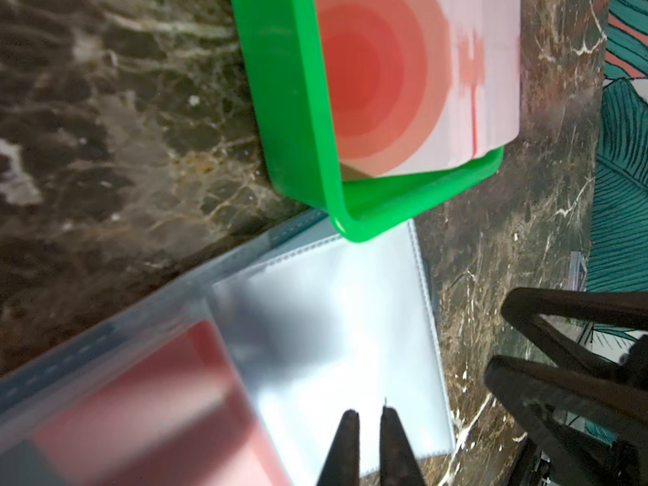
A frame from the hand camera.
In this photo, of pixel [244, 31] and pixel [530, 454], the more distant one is pixel [530, 454].
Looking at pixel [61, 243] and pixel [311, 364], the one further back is pixel [311, 364].
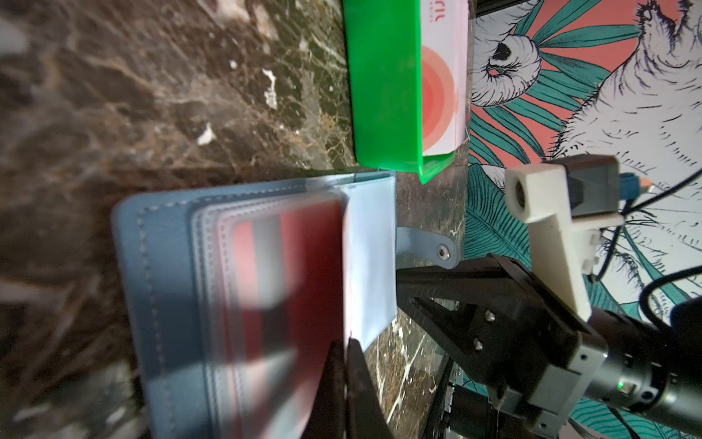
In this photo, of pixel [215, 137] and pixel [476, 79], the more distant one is pixel [476, 79].
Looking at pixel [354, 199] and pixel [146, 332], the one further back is pixel [354, 199].
